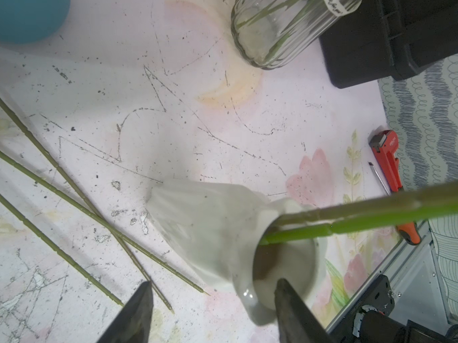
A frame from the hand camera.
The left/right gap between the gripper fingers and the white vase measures 0.013 m right.
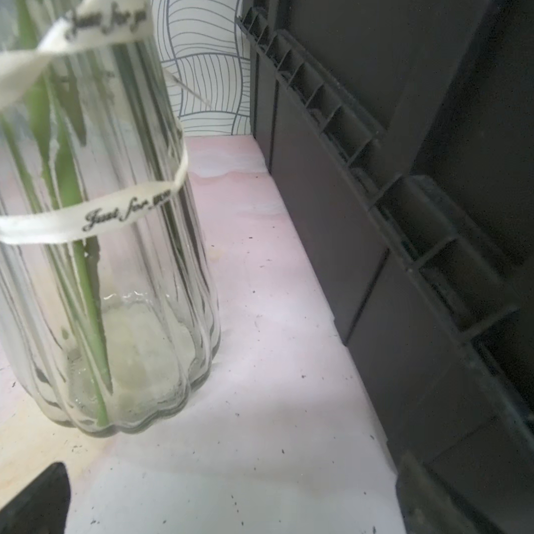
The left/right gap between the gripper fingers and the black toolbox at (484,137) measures 0.073 m right.
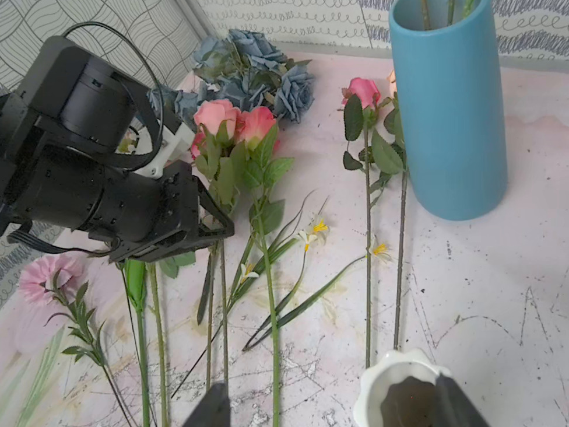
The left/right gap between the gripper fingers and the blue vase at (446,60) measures 0.081 m right.
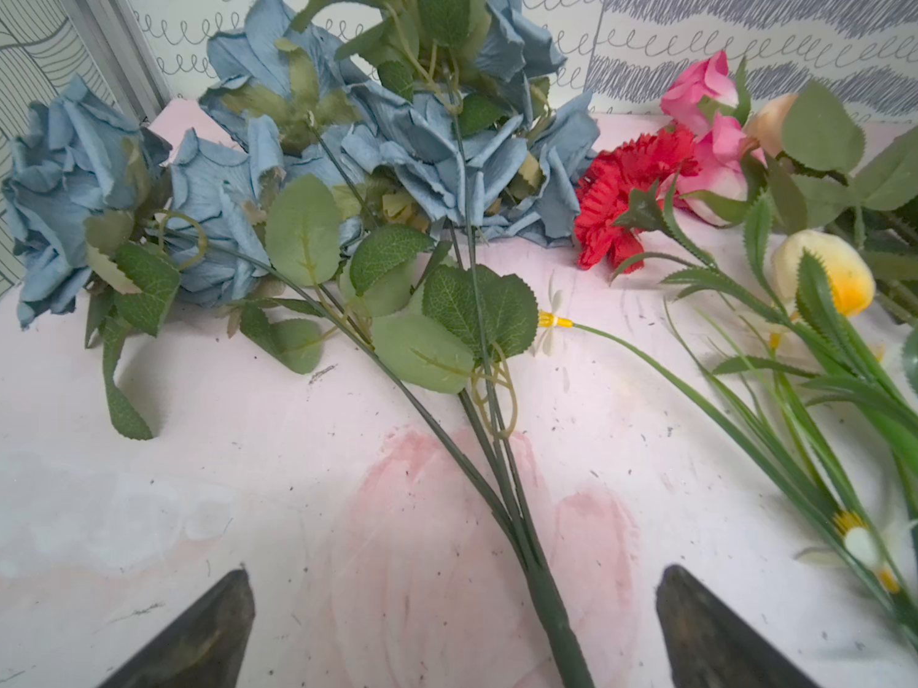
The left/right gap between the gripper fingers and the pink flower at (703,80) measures 0.174 m right.
